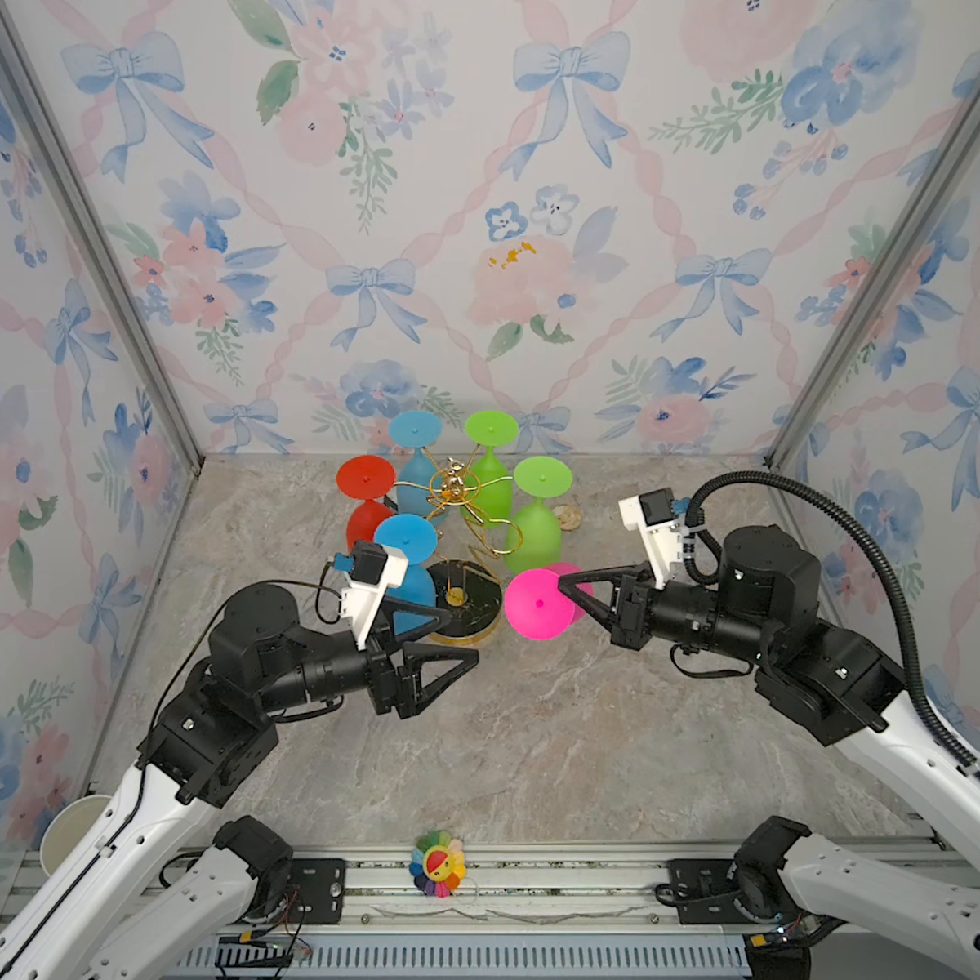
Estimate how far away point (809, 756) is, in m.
0.868
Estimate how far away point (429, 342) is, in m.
1.071
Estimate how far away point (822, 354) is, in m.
1.075
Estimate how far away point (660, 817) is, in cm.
81.9
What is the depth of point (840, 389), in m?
1.089
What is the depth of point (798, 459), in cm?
121.4
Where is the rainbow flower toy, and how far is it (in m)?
(438, 864), 0.767 m
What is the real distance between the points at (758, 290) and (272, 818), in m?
1.085
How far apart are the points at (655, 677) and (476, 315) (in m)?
0.653
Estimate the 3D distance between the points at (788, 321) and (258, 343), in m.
0.912
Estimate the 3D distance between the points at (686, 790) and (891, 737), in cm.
44.8
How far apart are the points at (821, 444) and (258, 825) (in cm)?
112.7
